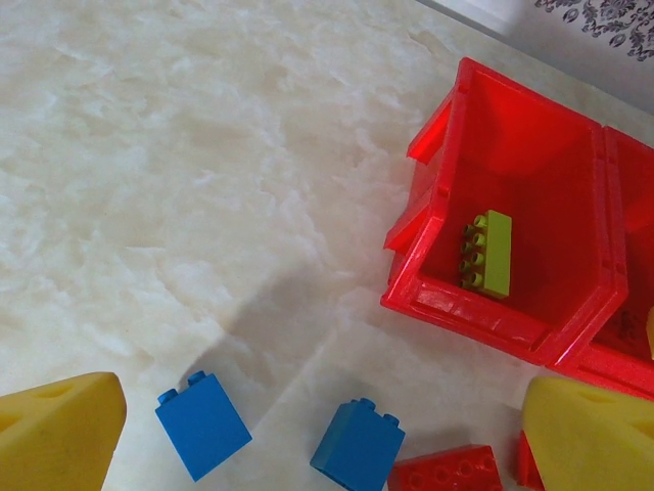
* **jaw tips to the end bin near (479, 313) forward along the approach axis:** 139 mm
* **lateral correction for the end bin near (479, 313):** right
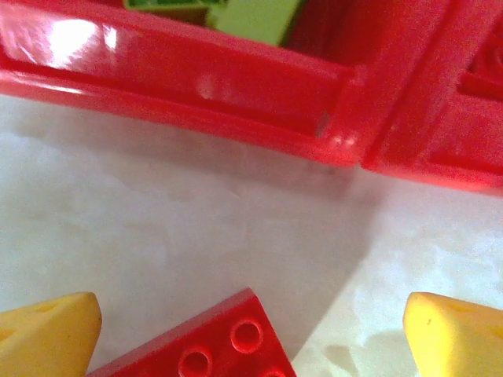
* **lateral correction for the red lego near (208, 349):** left
